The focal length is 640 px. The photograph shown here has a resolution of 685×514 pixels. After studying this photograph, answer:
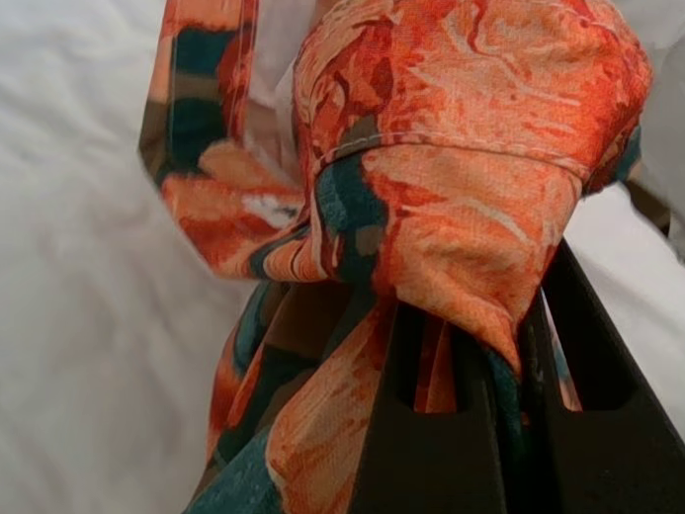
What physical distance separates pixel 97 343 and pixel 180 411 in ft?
0.208

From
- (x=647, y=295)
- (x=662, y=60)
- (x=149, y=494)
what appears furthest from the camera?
(x=662, y=60)

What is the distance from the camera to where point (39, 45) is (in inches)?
17.86

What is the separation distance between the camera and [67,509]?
1.171ft

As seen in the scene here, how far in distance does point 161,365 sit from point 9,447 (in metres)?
0.086

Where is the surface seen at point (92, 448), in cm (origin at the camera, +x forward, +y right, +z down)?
(37.5, -13.6, 10.6)

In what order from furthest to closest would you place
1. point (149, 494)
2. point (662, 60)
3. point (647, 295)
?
point (662, 60) > point (647, 295) > point (149, 494)

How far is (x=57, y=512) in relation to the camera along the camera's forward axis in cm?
35.5

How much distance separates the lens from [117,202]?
0.444 metres

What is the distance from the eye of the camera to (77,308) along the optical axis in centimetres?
40.2

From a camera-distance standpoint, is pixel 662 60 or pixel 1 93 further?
pixel 662 60

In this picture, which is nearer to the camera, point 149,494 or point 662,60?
point 149,494

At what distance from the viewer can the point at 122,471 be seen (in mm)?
373

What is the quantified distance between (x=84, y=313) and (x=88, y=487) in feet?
0.326

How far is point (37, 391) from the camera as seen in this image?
1.234 feet

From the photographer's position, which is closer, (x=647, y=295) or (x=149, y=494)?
(x=149, y=494)

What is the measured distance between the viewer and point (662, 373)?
0.522 metres

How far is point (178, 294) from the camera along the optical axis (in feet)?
1.402

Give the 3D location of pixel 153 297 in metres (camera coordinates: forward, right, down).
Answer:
(0.422, -0.117, 0.025)

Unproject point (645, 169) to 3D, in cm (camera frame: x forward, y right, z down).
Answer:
(106.1, 53.2, -15.4)

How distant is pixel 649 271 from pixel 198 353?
409 mm

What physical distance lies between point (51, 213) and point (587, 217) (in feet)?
1.411

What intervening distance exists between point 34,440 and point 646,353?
454 mm
